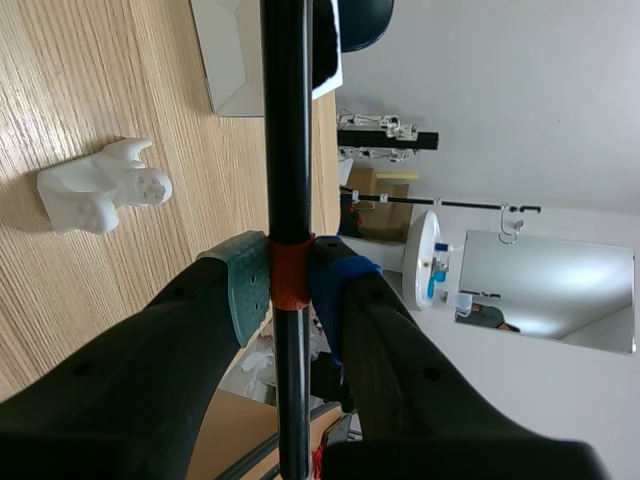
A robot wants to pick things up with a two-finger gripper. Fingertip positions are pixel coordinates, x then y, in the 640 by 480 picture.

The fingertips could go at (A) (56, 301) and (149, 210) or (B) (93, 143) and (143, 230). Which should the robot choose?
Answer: B

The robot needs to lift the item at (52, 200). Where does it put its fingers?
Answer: [[56, 237], [149, 153]]

